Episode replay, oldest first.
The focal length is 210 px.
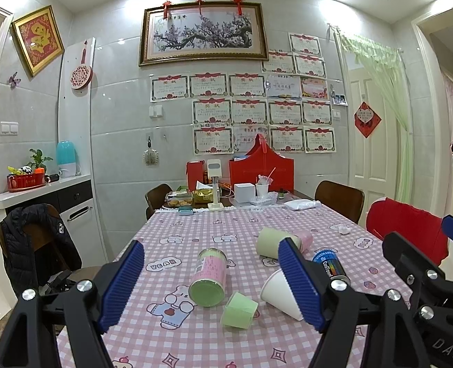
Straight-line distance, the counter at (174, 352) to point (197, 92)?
~1.49m
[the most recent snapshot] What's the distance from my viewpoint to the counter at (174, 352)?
~0.24m
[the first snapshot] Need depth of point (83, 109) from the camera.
~1.33m
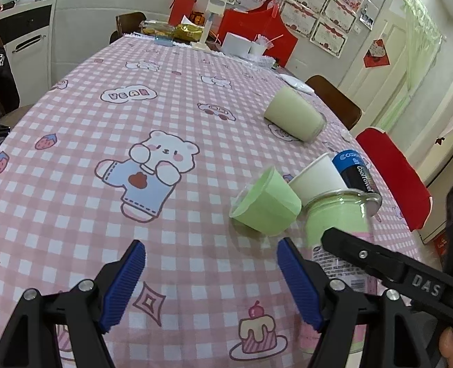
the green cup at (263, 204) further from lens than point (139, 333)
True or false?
true
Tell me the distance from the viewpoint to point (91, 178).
~0.18m
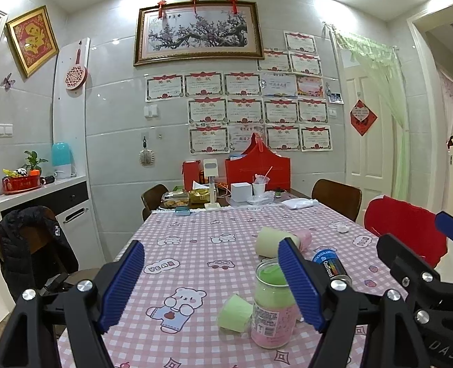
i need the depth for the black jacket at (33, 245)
~0.66m
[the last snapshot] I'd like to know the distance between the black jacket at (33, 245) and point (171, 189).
~1.01m
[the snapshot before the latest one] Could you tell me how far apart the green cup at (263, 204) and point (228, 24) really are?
~1.10m
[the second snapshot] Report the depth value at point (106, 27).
~0.86m
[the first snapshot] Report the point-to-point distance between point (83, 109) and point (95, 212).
~0.83m
